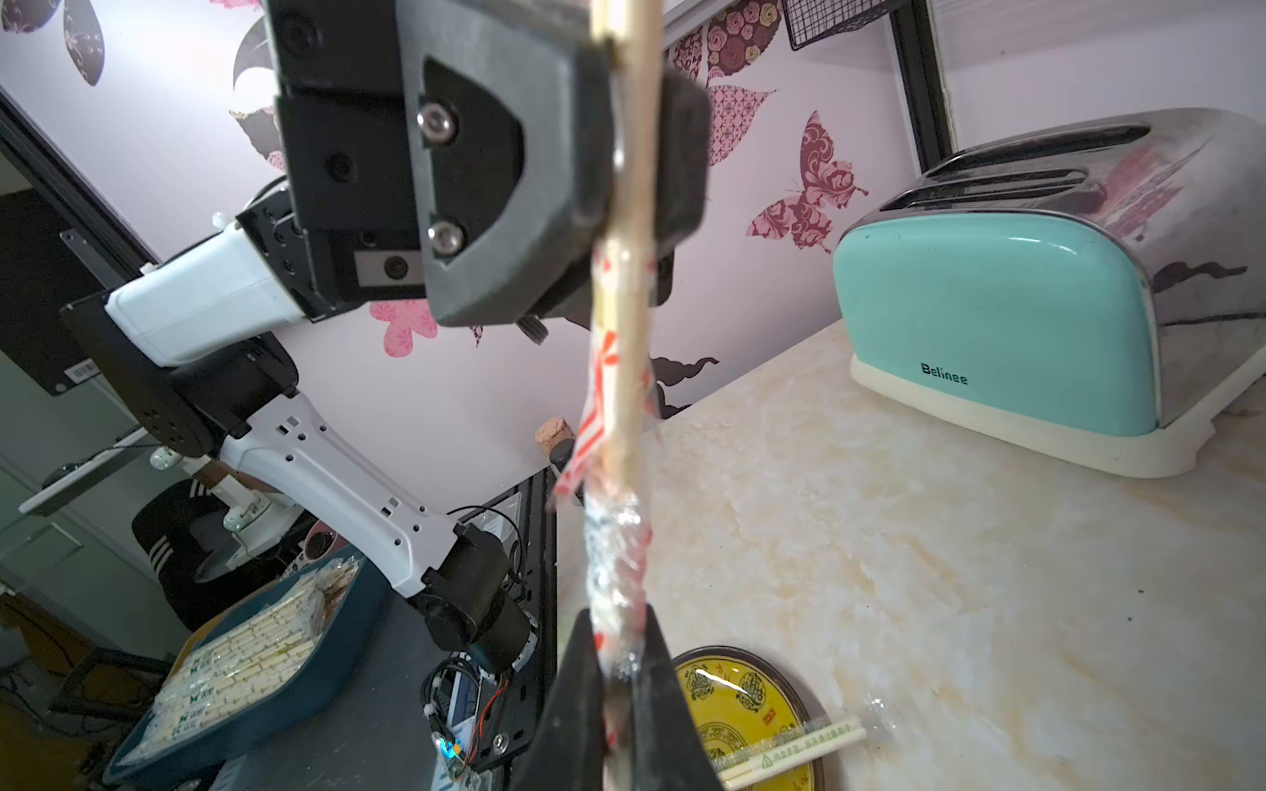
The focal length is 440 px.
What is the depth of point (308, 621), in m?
0.606
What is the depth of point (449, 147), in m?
0.089
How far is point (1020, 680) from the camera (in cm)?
27.2
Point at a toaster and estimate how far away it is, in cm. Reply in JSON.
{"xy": [1052, 287], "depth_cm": 29.2}
